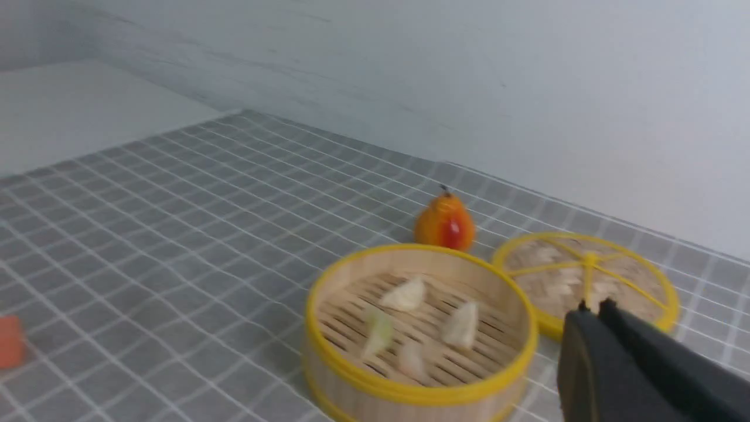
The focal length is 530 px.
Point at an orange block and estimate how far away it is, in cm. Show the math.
Position in the image: (12, 332)
Endpoints: (12, 315), (12, 367)
Apparent span = 367 - 315 = 52 px
Physical span ~ 4.7 cm
Depth = focal length * physical span / apparent span = 530 * 4.7 / 52 = 47.9 cm
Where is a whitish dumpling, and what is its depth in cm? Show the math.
Position in the image: (459, 329)
Endpoints: (447, 321), (476, 327)
Apparent span = sqrt((476 - 447)**2 + (327 - 321)**2) = 30 px
Physical span ~ 2.9 cm
Depth = focal length * physical span / apparent span = 530 * 2.9 / 30 = 51.2 cm
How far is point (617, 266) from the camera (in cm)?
65.1
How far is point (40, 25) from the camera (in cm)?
145.3
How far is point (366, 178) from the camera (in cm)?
85.6
